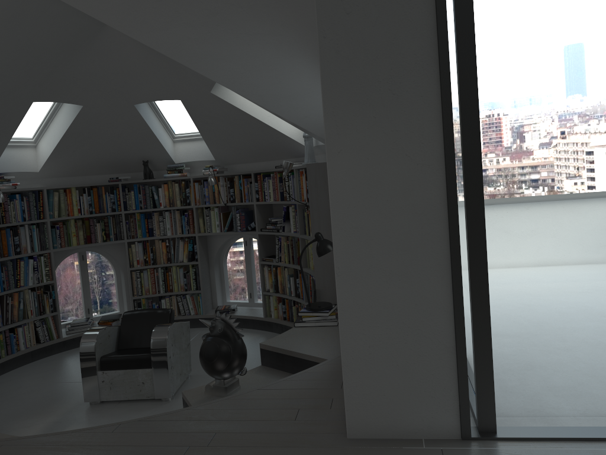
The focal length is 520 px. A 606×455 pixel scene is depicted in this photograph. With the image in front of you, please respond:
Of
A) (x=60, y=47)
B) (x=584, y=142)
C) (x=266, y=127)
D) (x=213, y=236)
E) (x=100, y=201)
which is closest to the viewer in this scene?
(x=60, y=47)

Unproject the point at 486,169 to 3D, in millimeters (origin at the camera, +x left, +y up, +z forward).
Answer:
(-6299, 1439, 17983)

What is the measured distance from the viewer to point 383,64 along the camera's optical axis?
2.32 meters

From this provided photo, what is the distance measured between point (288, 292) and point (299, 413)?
141 inches

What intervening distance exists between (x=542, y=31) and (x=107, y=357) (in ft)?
54.5

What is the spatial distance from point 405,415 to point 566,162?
53.8 feet

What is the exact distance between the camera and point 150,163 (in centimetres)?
714

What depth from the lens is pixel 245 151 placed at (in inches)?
267

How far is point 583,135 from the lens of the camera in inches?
640

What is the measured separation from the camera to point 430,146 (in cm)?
232

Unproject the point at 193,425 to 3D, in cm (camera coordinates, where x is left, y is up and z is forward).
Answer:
(57, -112, 274)

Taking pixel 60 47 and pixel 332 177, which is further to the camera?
pixel 60 47

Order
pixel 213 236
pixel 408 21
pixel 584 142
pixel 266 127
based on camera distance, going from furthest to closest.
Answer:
pixel 584 142
pixel 213 236
pixel 266 127
pixel 408 21

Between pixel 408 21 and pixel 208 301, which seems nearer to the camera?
pixel 408 21

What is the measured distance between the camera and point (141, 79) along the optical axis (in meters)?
5.76

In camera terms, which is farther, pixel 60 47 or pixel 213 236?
pixel 213 236

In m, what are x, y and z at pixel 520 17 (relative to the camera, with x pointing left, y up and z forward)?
(-7.02, 6.26, 16.92)

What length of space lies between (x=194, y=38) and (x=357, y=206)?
5.22ft

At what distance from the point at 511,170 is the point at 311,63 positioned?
15.7 metres

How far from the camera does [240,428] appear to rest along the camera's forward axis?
267 centimetres

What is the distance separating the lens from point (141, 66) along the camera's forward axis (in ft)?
18.3

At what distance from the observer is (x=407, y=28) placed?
7.52 ft

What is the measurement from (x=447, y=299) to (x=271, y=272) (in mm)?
4383
